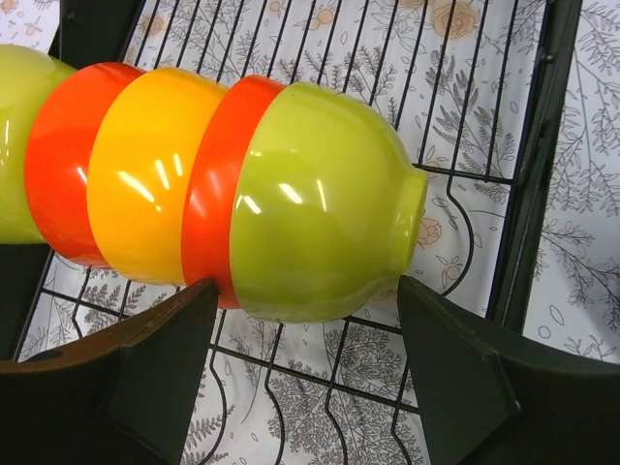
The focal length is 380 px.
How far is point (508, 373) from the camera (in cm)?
6.7
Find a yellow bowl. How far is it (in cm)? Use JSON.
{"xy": [149, 136], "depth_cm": 14.8}
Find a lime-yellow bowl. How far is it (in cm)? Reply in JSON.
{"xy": [330, 196], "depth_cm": 13.0}
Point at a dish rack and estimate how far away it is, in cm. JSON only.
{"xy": [95, 31], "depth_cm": 25.6}
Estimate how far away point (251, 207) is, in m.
0.131
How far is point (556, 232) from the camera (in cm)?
20.9
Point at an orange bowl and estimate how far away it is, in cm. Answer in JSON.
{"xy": [65, 128], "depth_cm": 15.7}
